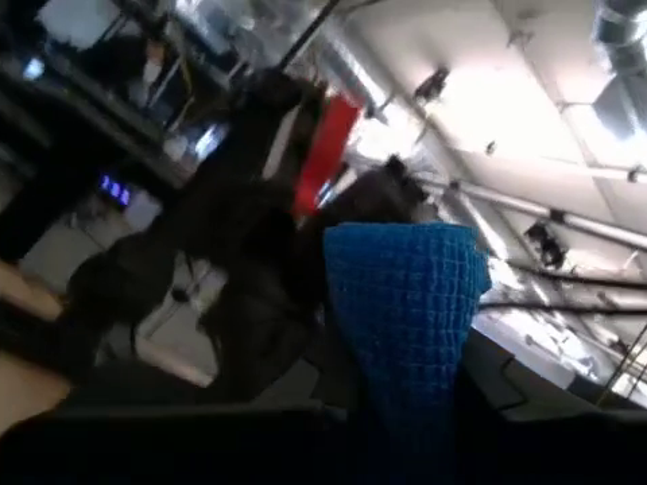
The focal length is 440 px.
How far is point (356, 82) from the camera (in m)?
4.688
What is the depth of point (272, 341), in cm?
19.6
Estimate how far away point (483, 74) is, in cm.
382.3
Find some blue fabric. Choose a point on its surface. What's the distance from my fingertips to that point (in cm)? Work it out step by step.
Where the fingertips would meet: at (392, 319), depth ~ 10.9 cm
Blue fabric: at (405, 268), depth ~ 7.8 cm
Ahead = object depth - fingertip depth = 7.8 - 10.9 = -3.1 cm
Right of the fingertips ~ -0.1 cm
Down from the fingertips ~ -1.4 cm
Distance = sqrt(ahead**2 + right**2 + down**2) = sqrt((-3.1)**2 + (-0.1)**2 + (-1.4)**2) = 3.4 cm
